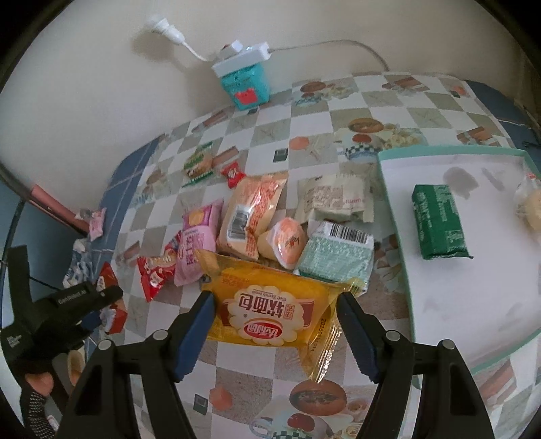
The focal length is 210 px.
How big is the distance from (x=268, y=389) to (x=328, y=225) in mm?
169

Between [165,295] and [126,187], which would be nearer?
[165,295]

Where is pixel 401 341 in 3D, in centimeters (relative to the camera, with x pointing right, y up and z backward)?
(5.1, -4.1, -6.4)

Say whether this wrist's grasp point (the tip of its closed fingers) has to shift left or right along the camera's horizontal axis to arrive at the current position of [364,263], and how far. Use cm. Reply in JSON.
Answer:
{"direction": "right", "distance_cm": 7.3}

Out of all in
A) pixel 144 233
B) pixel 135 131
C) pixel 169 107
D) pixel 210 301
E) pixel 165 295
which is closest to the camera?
pixel 210 301

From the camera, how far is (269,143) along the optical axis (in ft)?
0.976

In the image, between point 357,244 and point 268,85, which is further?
point 268,85

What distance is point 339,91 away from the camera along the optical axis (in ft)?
1.002

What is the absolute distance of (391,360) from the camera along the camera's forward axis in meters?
0.056

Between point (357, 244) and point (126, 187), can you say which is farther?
point (126, 187)

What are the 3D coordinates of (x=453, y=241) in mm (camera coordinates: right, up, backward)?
(156, -3, -131)

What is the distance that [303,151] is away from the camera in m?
0.266

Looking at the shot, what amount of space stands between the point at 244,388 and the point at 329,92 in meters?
0.471

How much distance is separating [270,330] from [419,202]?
0.554 ft

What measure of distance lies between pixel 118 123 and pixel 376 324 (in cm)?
75.9

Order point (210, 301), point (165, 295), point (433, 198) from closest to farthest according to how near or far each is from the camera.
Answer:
point (210, 301) < point (433, 198) < point (165, 295)

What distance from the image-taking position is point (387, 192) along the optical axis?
0.171 metres

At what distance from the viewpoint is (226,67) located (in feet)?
0.946

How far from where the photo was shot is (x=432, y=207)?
0.493 feet

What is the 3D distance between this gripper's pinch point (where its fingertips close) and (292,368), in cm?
9.5

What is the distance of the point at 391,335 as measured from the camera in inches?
2.68

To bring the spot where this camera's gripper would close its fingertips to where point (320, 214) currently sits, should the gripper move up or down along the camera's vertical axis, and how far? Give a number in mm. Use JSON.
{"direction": "up", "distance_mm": 60}

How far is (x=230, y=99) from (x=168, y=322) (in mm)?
482

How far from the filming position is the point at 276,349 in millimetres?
179

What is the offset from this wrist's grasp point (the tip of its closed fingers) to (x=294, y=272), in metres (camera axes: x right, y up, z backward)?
(0.017, 0.006, -0.054)

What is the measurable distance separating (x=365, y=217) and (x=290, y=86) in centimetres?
36.5

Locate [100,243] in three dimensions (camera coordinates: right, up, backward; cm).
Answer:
(-44.9, -1.4, -39.9)
